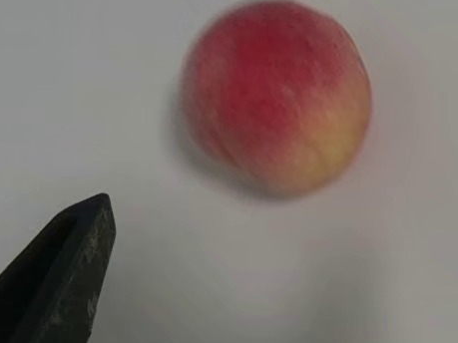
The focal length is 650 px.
From the image, the width of the peach at pixel 275,86 is estimated at 7.0cm.
